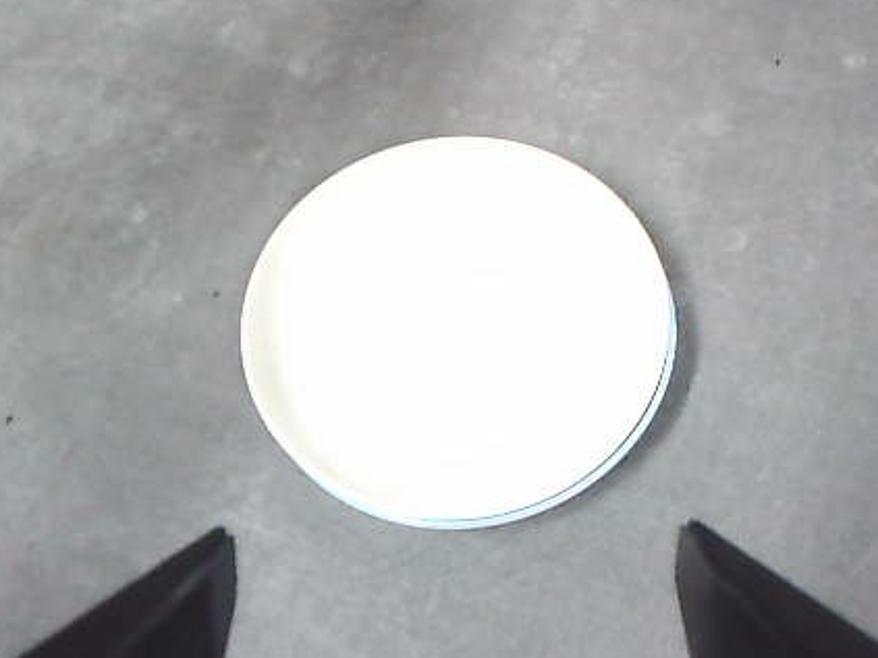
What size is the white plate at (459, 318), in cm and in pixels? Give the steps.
Actual span ≈ 21.2 cm
Opposite edges: (241, 332), (673, 332)
Span in the image = 673 - 241 = 432 px
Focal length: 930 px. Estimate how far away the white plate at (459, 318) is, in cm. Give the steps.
Depth = focal length * actual span / span in the image = 930 * 21.2 / 432 = 45.6 cm
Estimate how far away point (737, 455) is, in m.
0.422
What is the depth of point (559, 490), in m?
0.407
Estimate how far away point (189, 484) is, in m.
0.454
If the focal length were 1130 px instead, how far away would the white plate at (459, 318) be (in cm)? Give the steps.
Depth = focal length * actual span / span in the image = 1130 * 21.2 / 432 = 55.5 cm
